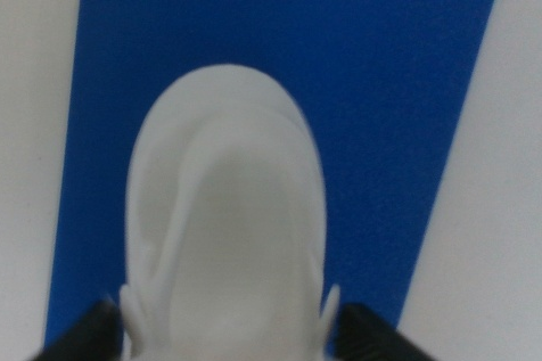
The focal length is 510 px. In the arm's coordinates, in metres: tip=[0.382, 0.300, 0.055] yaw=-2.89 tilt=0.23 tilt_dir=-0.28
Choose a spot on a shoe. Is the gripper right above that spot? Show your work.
Shoe: pixel (224, 216)
Going straight down, the gripper lands at: (234, 309)
Offset right in the image ≈ -0.003 m
Offset up in the image ≈ 0.023 m
Image right, in the arm's axes = (cos(yaw), sin(yaw)) = (cos(-2.89), sin(-2.89)) = (-0.969, -0.249)
Image up, in the arm's axes = (-sin(yaw), cos(yaw)) = (0.249, -0.969)
Move = offset right * image right + offset up * image up = -0.003 * (-0.969, -0.249) + 0.023 * (0.249, -0.969) = (0.009, -0.022) m
Target = tip + move = (0.382, 0.300) + (0.009, -0.022) = (0.391, 0.278) m
Distance to move = sqrt(0.009^2 + (-0.022)^2) = 0.024 m
Lined up (within 0.02 m)? 0.024 >= 0.02, so no
